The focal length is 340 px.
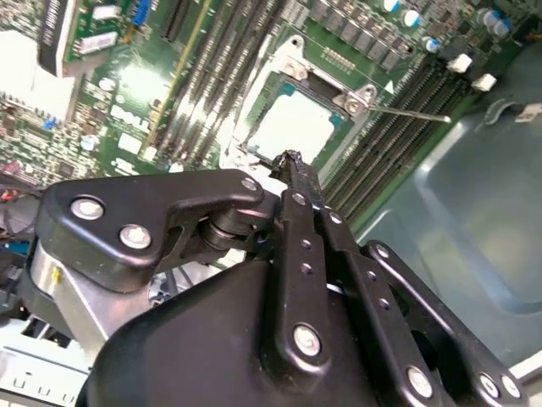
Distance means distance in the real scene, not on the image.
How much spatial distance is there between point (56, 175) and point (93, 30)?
14.6 cm

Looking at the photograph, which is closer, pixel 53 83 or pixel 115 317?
pixel 115 317

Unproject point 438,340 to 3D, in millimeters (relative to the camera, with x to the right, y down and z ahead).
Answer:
(50, 42, 99)

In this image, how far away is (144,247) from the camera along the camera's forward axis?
71 millimetres

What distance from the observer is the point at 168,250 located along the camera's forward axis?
99 millimetres

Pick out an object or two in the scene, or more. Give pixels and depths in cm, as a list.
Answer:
- cpu (292,127): 22.3 cm

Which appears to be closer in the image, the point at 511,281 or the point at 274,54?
the point at 511,281

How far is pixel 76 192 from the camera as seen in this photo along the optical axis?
0.244ft

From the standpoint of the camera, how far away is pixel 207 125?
9.06 inches

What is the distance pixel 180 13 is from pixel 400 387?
20.4cm

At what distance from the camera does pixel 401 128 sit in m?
0.229

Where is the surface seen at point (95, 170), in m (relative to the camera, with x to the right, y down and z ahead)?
(-0.133, -0.023, 0.254)

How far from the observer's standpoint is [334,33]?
0.650 feet

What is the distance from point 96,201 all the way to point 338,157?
189 mm

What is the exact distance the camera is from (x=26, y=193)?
10.26 inches

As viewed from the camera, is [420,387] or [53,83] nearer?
[420,387]

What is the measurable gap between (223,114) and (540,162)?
7.12 inches

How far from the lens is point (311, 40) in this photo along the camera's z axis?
203 mm
